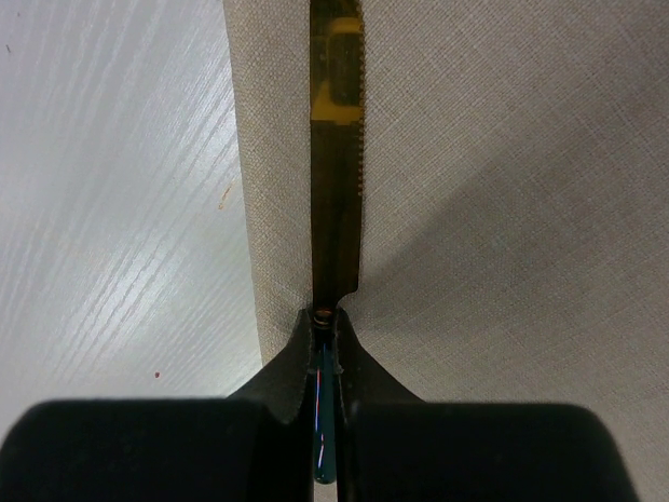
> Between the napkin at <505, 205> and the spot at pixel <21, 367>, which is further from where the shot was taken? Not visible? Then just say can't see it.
spot at pixel <21, 367>
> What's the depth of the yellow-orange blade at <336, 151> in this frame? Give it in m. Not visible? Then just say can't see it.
0.125
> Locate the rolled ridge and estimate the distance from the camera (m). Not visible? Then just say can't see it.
can't see it
